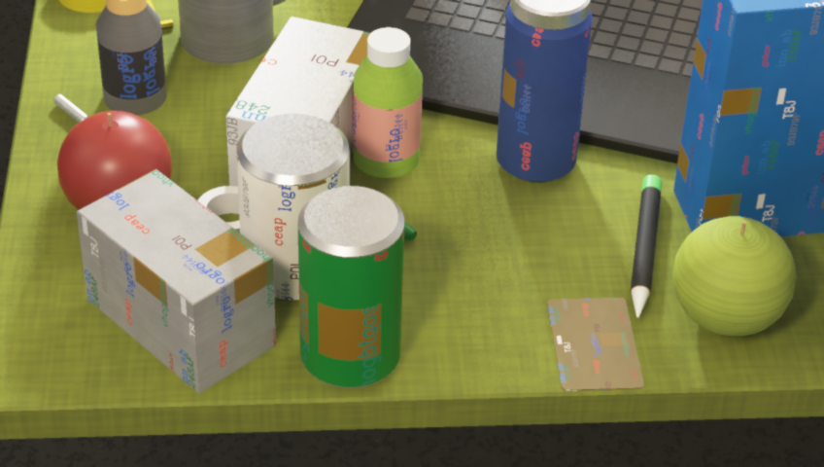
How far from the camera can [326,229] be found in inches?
44.19

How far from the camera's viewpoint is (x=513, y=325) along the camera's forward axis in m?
1.239

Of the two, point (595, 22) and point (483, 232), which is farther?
point (595, 22)

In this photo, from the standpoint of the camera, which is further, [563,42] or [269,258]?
[563,42]

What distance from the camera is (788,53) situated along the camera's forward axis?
3.948 feet

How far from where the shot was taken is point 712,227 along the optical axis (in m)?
1.212

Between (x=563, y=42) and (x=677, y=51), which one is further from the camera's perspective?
(x=677, y=51)

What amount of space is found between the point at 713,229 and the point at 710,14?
14.4 cm

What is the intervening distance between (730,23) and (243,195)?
1.103 feet

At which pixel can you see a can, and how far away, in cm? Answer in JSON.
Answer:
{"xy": [285, 184], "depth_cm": 117.8}

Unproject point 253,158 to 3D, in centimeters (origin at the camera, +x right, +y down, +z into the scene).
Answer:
(-10.3, -4.9, 119.1)

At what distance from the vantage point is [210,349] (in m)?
1.167

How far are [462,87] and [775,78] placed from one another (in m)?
0.288

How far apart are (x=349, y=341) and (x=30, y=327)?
0.226 m

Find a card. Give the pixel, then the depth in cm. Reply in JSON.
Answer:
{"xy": [595, 343], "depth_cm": 122.6}

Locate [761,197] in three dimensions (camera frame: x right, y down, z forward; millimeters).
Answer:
(244, -25, 1284)

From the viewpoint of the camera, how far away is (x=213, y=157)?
4.482ft

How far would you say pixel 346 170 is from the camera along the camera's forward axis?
1205 millimetres

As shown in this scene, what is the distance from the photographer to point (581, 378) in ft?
3.941
